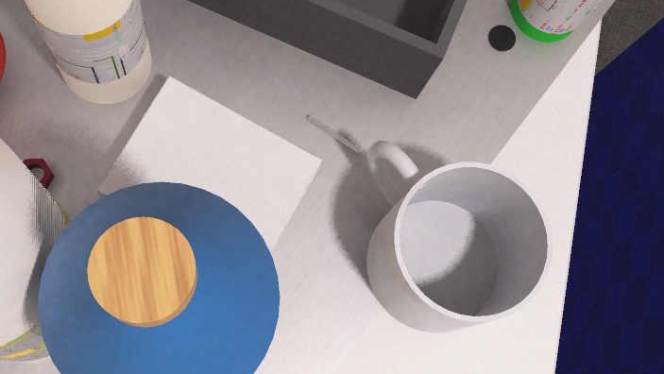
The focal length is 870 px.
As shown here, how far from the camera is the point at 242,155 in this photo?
21.36 inches

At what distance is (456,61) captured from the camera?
60.9 centimetres

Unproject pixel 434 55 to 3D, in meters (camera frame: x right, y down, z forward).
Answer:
(0.062, -0.079, 0.526)

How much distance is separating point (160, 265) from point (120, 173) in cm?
29.9

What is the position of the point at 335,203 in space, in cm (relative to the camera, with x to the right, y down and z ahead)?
(0.2, 1.1, 57.5)

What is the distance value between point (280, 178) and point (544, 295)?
0.629 ft

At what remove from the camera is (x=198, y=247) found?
0.277m

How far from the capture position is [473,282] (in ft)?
1.871

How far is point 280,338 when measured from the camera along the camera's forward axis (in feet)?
1.807

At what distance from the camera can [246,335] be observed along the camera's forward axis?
30.2cm

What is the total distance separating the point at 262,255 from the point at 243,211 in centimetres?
21.7

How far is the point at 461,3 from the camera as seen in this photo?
536 mm

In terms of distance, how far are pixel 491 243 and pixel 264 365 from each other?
6.61 inches

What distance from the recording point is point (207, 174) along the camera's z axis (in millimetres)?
537

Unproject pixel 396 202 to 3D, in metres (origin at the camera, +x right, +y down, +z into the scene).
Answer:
(0.040, 0.010, 0.553)

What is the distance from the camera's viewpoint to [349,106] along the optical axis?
23.30 inches
